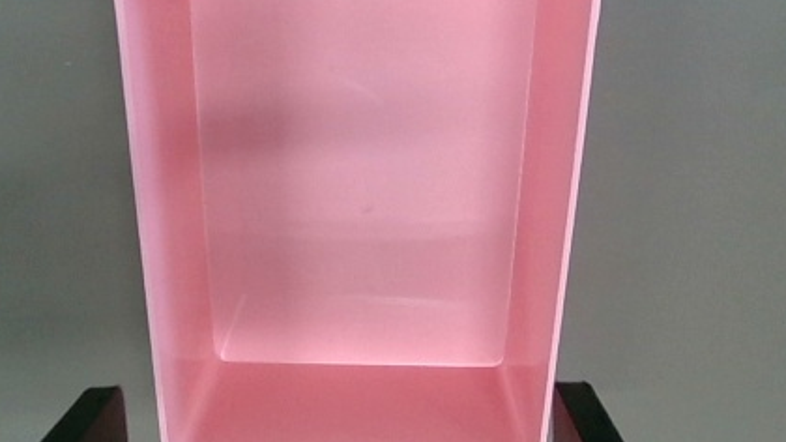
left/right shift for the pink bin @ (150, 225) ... Left: 121 millimetres
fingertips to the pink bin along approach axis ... 246 millimetres
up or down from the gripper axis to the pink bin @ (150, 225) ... Down
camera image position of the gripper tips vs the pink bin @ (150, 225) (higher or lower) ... Lower
